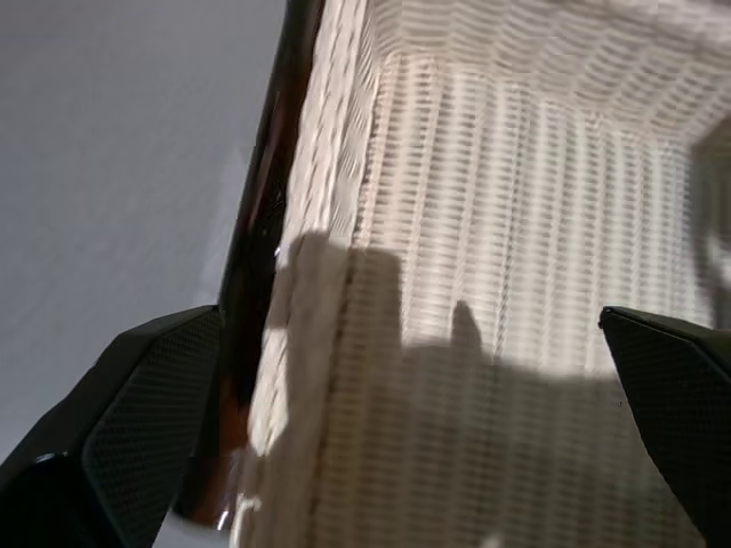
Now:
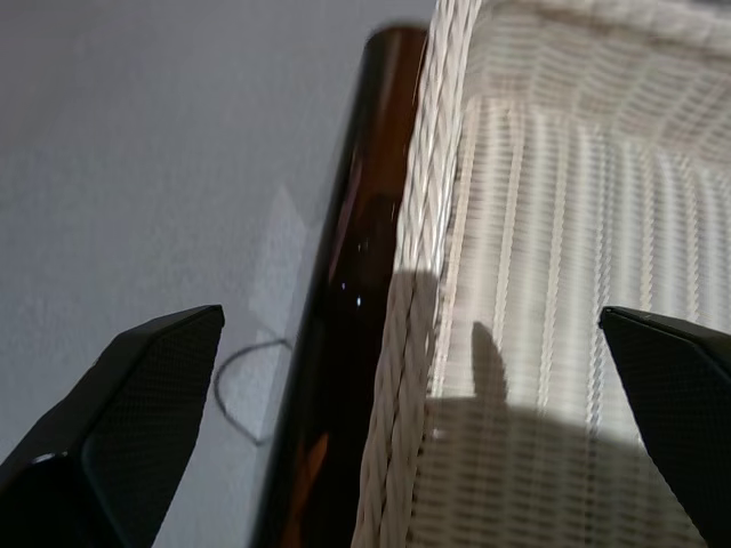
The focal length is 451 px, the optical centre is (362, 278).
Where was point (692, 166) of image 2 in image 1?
[605, 125]
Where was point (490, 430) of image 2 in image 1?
[398, 374]
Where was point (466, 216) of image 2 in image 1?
[381, 172]
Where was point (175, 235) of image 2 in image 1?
[129, 191]
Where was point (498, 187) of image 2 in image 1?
[414, 144]
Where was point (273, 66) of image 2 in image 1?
[229, 15]
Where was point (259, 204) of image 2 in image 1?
[215, 161]
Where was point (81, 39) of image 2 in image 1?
out of view
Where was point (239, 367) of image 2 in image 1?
hidden
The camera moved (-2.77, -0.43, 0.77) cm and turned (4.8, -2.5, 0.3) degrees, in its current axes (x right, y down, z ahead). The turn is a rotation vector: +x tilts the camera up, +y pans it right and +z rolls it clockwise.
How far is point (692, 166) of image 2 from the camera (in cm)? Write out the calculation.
In image 1: (605, 125)
Lens distortion: small
With the camera's turn undone = (605, 125) rotated by (-4.8, 2.5, -0.3) degrees = (624, 162)
Shift in x = 624 - 692 = -68 px
Pixels from centre = 624 - 362 = 262 px
Depth = (focal length * move right - pixels from centre * move ahead) / shift = (451 * (-2.77) - 262 * 0.77) / (-68) = (-1249.27 - 201.74) / (-68) = -1451.01 / (-68) = 21.3 cm
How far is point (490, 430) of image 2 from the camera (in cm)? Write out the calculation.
In image 1: (398, 374)
Lens distortion: small
With the camera's turn undone = (398, 374) rotated by (-4.8, 2.5, -0.3) degrees = (420, 415)
Shift in x = 420 - 490 = -70 px
Pixels from centre = 420 - 362 = 58 px
Depth = (focal length * move right - pixels from centre * move ahead) / shift = (451 * (-2.77) - 58 * 0.77) / (-70) = (-1249.27 - 44.66) / (-70) = -1293.93 / (-70) = 18.5 cm
